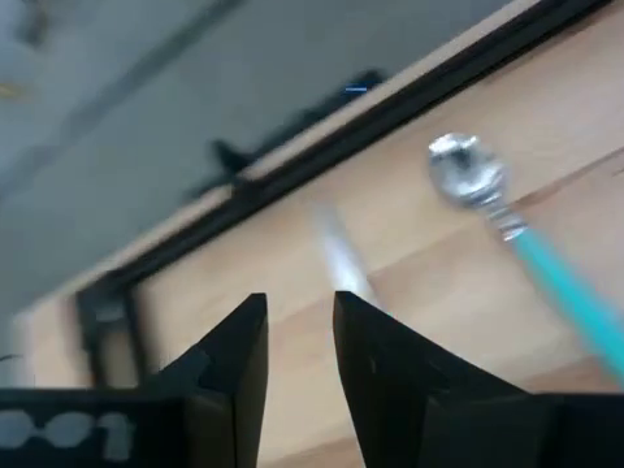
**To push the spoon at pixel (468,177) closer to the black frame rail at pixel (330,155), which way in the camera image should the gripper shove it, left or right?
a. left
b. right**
a

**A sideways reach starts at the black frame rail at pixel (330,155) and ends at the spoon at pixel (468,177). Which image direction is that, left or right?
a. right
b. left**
a

